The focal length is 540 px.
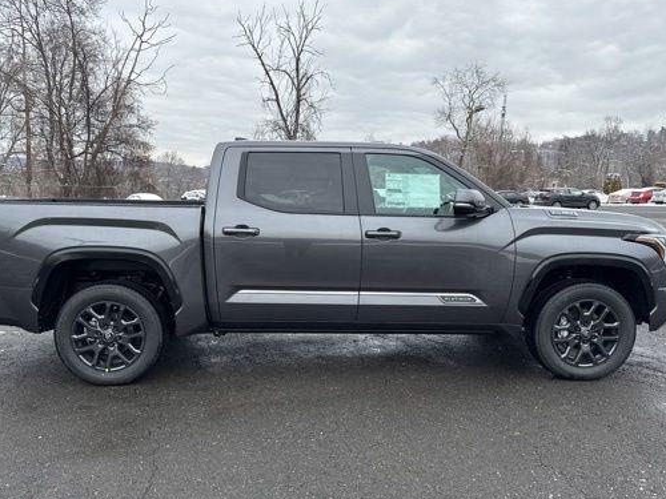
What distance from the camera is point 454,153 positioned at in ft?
179

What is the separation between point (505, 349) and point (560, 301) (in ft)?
3.74

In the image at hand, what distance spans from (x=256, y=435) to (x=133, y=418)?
2.99 feet

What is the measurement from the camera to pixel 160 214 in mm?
4116

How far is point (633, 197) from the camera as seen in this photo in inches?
2222

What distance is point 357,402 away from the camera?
397cm

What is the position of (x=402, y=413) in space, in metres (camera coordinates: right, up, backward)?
(0.49, -1.16, -3.80)

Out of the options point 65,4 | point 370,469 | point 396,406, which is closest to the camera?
point 370,469

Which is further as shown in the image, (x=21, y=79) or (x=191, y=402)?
(x=21, y=79)

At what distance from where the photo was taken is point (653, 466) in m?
3.16

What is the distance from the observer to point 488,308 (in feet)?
14.1

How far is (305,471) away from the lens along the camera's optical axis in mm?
3024

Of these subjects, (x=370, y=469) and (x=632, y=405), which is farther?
(x=632, y=405)

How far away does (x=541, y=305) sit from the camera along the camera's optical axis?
4.48 meters

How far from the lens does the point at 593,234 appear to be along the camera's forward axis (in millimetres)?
4340

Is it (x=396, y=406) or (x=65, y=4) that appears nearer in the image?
(x=396, y=406)

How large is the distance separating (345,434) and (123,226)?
224 centimetres

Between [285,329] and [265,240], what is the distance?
0.75m

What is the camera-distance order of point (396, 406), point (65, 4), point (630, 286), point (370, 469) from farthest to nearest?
point (65, 4)
point (630, 286)
point (396, 406)
point (370, 469)

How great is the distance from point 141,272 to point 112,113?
3138 cm

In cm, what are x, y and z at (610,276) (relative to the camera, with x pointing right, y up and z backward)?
(234, -23, -462)

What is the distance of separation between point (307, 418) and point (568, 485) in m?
1.64

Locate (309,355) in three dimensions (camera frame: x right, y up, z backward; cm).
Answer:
(-22, -100, -506)
